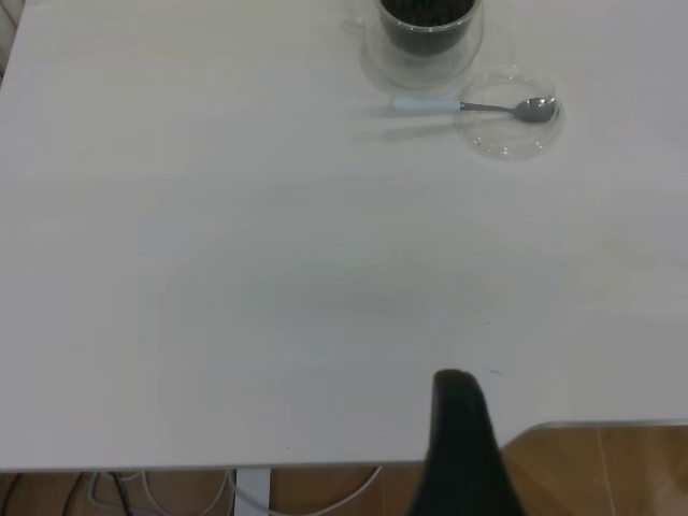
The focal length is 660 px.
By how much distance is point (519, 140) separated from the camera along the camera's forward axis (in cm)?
55.5

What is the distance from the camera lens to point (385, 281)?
1.653ft

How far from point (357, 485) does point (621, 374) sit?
2.482 ft

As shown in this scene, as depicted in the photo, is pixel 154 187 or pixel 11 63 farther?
pixel 11 63

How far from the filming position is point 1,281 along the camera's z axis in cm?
51.2

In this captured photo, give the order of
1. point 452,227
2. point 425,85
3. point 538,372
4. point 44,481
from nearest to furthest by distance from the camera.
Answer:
point 538,372, point 452,227, point 425,85, point 44,481

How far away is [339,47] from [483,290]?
0.268 meters

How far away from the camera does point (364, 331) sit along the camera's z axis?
0.487 meters

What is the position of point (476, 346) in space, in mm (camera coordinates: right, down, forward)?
(91, 59, 480)

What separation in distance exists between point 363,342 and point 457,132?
20.3cm

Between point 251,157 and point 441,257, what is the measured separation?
0.597 feet

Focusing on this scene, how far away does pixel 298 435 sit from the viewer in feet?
1.498

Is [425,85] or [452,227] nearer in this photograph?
[452,227]

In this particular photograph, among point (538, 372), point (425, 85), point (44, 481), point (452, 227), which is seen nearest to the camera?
point (538, 372)

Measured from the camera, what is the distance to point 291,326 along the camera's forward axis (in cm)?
49.1

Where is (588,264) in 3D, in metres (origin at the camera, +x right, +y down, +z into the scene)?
(0.181, -0.001, 0.504)

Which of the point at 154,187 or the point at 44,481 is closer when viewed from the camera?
the point at 154,187

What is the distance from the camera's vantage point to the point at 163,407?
467 millimetres

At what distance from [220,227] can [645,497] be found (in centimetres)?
94.6

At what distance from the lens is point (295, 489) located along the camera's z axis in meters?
1.141

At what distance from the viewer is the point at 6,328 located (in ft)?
1.626

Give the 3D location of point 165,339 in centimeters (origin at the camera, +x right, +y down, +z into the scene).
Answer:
(-13.8, 5.4, 48.9)

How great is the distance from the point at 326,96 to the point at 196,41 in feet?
0.452
